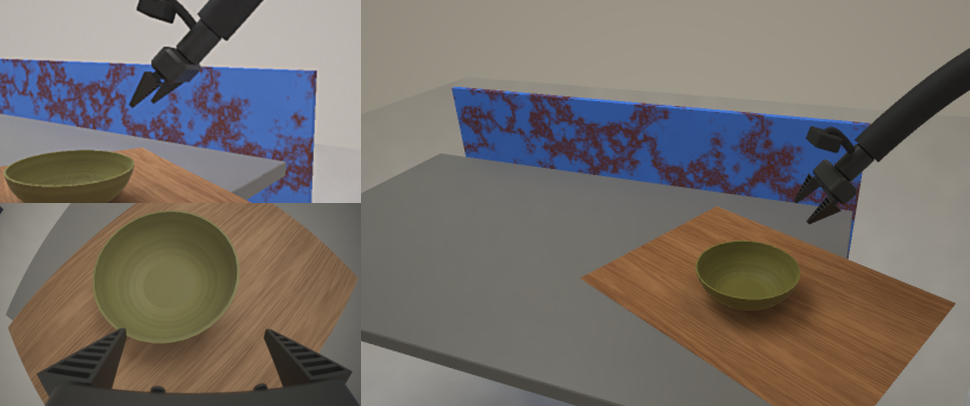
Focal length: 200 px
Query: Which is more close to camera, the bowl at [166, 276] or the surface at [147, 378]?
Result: surface at [147, 378]
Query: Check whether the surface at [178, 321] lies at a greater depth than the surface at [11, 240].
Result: no
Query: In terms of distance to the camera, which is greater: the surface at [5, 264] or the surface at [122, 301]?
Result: surface at [5, 264]
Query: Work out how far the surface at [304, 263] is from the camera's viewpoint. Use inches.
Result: 11.2
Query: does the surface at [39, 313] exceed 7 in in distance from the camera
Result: yes
